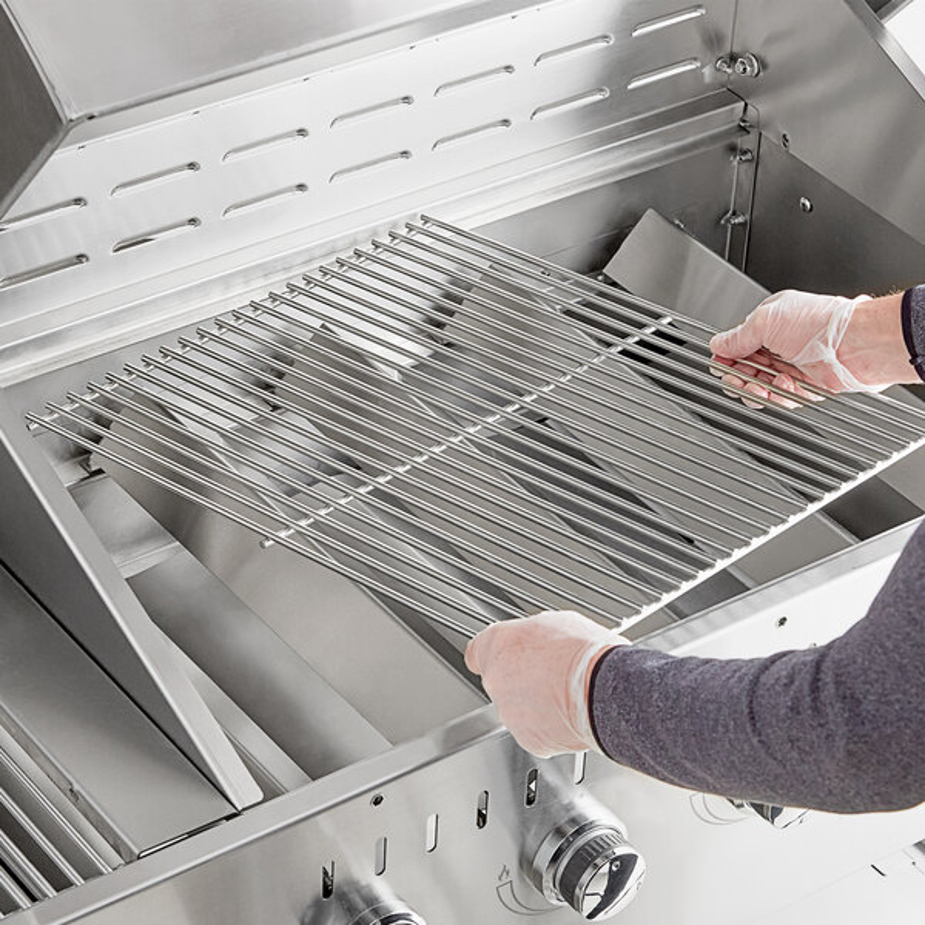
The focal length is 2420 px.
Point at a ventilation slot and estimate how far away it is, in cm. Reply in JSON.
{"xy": [156, 235], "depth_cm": 200.2}
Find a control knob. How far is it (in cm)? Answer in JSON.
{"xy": [588, 864], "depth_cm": 170.7}
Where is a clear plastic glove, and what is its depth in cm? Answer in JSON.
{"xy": [805, 347], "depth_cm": 202.7}
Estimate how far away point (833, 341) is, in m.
2.02
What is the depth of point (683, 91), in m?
2.29
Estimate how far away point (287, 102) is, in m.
2.01
